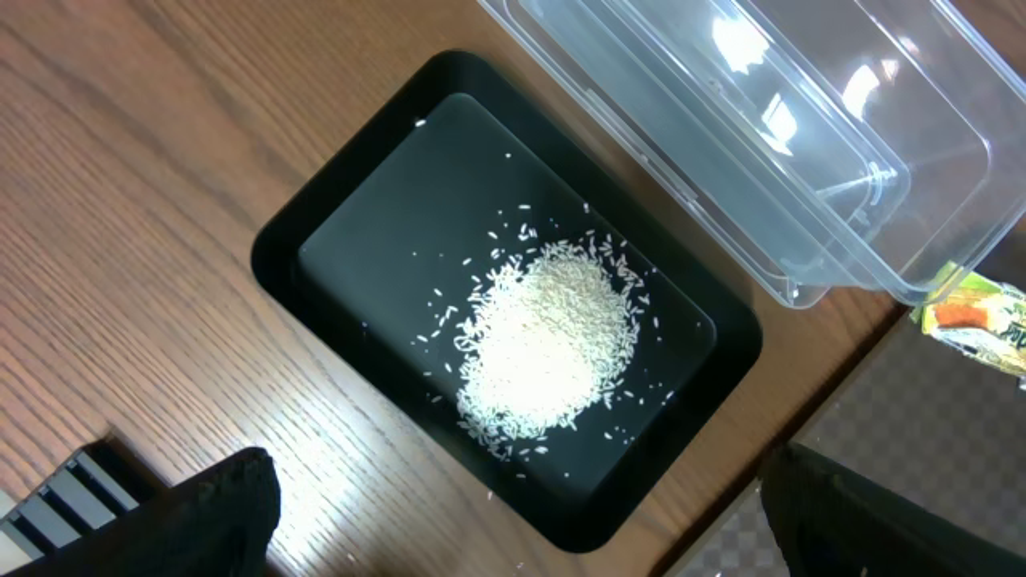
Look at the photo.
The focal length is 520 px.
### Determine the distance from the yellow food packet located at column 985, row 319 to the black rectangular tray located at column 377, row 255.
42.4 centimetres

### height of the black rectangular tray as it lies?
1.7 centimetres

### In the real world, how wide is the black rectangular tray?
20.3 centimetres

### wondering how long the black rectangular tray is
28.8 centimetres

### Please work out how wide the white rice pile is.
11.7 centimetres

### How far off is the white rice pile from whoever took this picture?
34.8 centimetres

